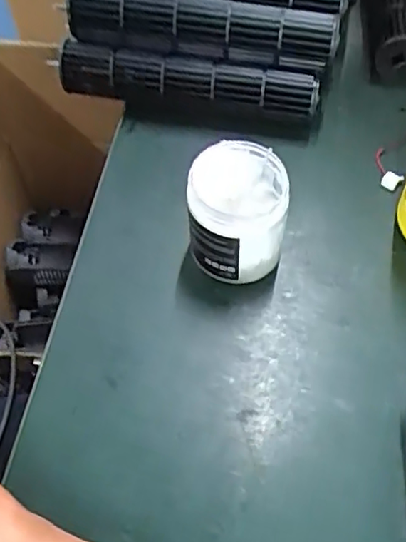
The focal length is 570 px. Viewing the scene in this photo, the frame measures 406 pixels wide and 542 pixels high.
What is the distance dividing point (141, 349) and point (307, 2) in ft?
1.120

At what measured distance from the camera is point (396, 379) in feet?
1.393

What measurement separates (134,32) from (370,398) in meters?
0.379

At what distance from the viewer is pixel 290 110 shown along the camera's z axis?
0.554 meters

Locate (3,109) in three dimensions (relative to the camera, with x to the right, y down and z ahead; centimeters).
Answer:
(-36.2, -28.8, 115.9)

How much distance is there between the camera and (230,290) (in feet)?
1.552

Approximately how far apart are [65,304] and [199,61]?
25.0cm

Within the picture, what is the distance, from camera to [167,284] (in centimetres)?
48.0

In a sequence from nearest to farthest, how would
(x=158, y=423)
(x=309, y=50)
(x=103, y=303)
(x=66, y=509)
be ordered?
(x=66, y=509) → (x=158, y=423) → (x=103, y=303) → (x=309, y=50)

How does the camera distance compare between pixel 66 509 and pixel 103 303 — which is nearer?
pixel 66 509

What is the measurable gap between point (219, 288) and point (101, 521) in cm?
20.3

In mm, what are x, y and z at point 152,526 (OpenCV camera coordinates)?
(-34, 168, 361)

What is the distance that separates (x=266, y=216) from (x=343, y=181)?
15.1 cm

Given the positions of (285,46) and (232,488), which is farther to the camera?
(285,46)

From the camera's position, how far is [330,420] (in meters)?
0.404

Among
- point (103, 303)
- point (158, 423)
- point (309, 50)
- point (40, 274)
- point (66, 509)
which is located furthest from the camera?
point (40, 274)

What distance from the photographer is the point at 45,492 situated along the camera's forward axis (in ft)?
1.223

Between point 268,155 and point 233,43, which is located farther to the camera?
point 233,43

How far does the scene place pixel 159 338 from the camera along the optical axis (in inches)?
17.64

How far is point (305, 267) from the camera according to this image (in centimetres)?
48.2

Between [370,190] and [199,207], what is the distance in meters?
0.195

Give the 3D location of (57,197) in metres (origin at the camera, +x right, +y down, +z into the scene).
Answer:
(-0.296, -0.143, 1.255)

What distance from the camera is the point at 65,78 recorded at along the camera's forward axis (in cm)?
56.1
